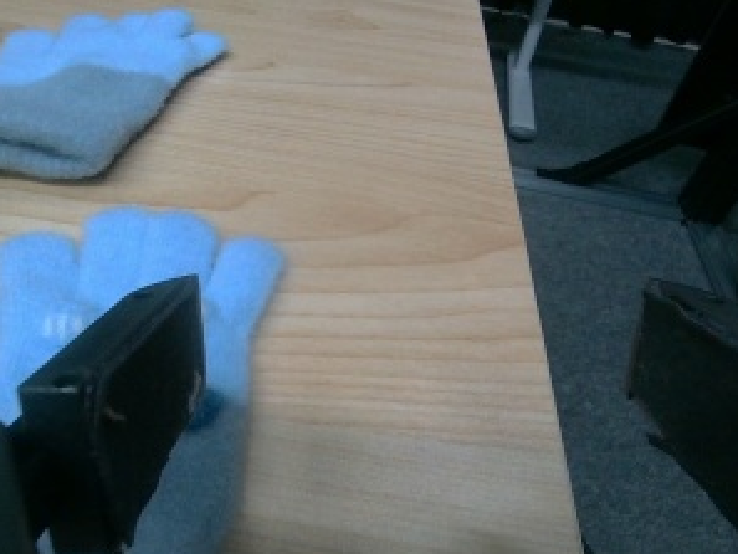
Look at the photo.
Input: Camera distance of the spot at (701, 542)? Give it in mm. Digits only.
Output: 791
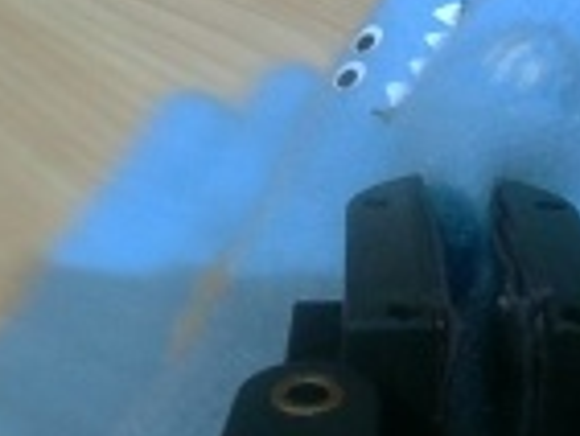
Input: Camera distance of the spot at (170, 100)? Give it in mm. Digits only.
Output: 247
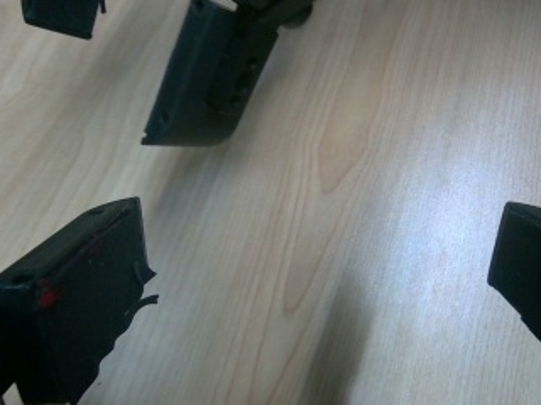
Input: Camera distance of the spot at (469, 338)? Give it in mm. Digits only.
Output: 151
